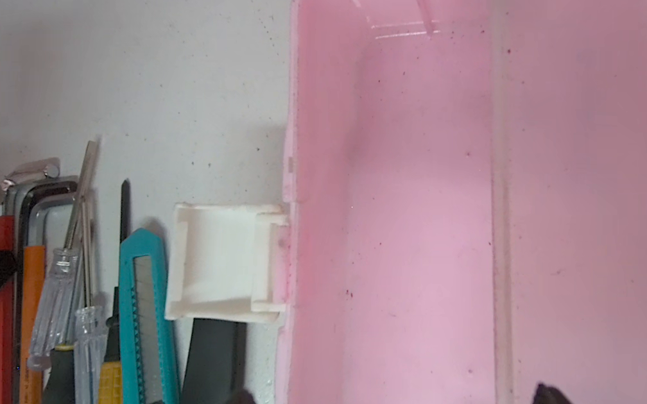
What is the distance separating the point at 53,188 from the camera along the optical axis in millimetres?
343

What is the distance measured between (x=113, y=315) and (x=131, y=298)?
0.02m

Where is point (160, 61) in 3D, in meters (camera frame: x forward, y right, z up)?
(0.320, -0.113, 0.095)

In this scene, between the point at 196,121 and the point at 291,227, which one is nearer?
the point at 291,227

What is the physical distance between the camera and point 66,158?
0.35m

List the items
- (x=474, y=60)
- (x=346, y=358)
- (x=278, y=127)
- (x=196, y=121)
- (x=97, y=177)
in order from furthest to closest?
(x=97, y=177)
(x=196, y=121)
(x=278, y=127)
(x=346, y=358)
(x=474, y=60)

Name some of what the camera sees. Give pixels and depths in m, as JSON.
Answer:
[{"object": "pink box", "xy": [310, 118], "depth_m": 0.207}]

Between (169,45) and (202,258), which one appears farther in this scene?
(169,45)

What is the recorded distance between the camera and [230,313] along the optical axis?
208mm

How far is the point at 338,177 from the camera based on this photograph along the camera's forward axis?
0.786ft

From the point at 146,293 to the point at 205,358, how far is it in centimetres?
5.9

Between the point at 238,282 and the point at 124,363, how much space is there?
0.13 metres

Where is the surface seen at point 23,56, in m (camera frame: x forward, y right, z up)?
(0.370, -0.231, 0.109)

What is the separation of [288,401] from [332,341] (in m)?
0.05

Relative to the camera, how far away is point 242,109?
292 mm

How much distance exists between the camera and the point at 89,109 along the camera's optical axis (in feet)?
1.12

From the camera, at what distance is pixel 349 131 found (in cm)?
25.5

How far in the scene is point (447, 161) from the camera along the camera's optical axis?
23.4cm
